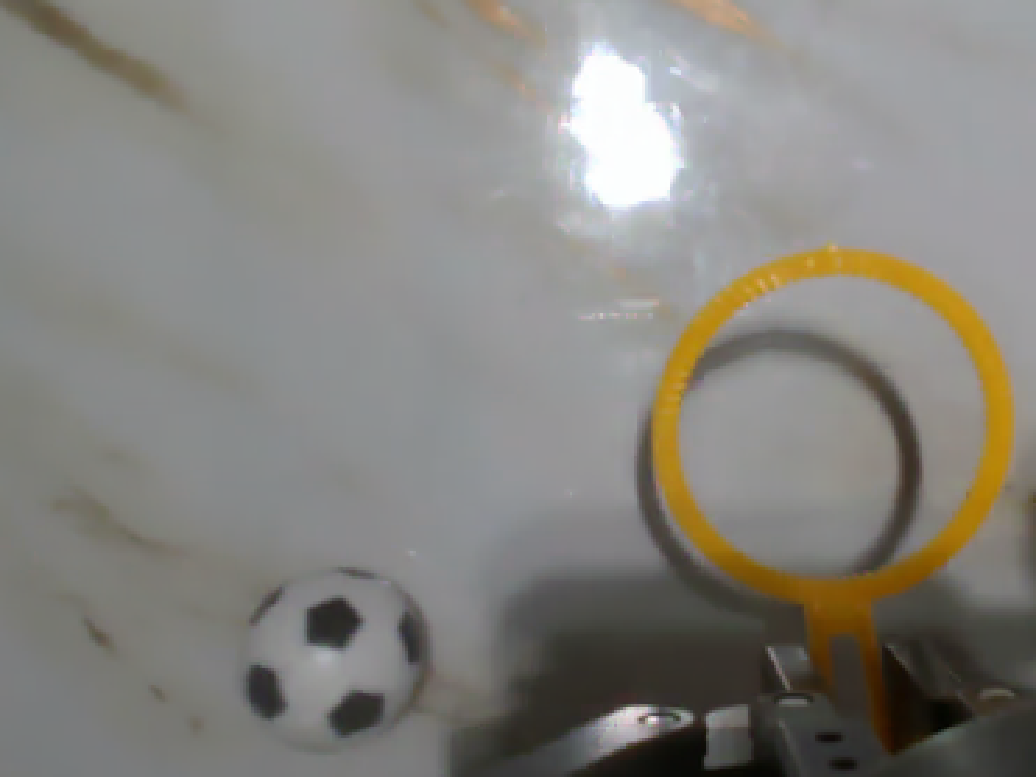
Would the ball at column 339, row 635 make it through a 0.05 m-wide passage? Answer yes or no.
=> yes
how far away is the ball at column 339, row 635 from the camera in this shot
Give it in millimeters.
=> It's about 238 mm away.
